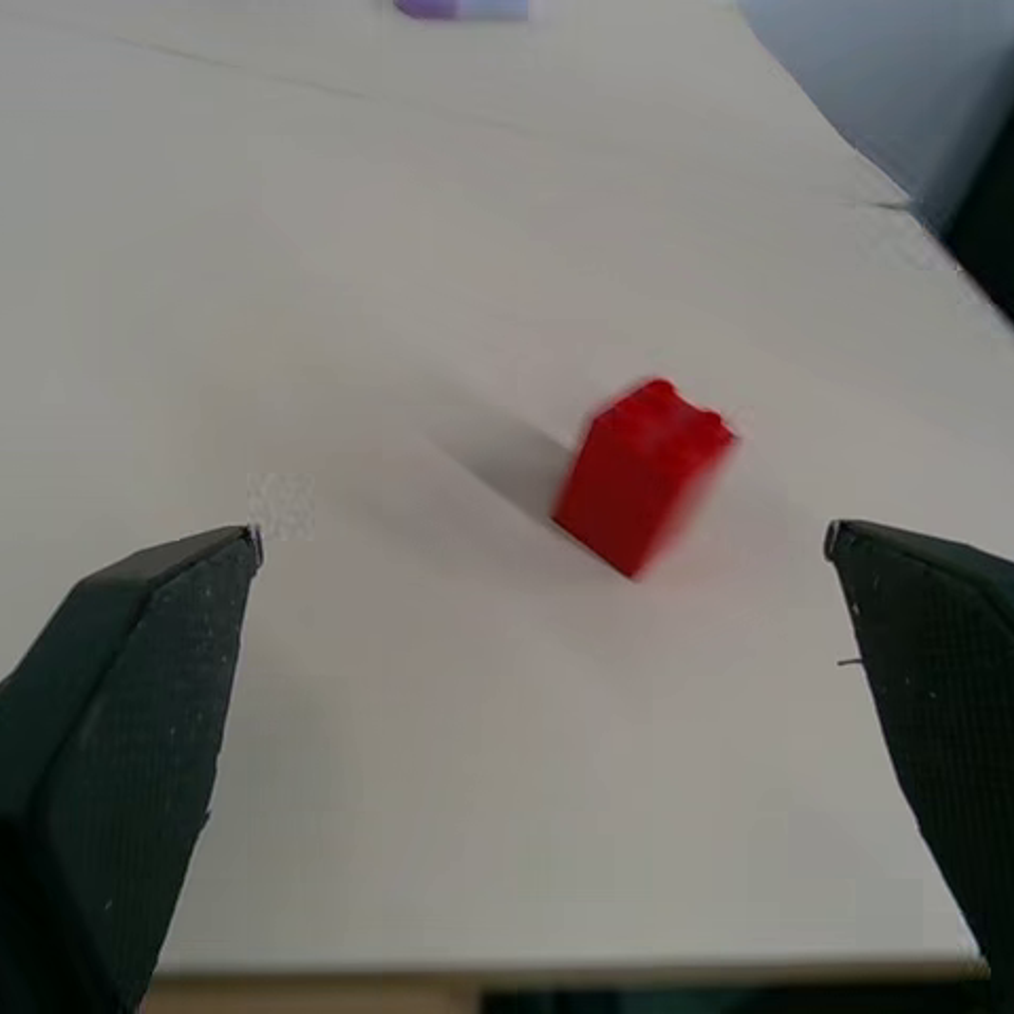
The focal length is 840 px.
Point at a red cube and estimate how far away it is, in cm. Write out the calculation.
Location: (641, 474)
Edge pixels: (586, 547), (684, 400)
Size in pixels = sqrt((684 - 586)^2 + (547 - 400)^2) = 177 px
Physical size: about 4.7 cm
Depth = focal length * physical size / size in pixels = 840 * 4.7 / 177 = 22.3 cm
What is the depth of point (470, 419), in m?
0.26
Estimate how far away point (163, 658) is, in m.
0.07
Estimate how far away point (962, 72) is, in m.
0.87
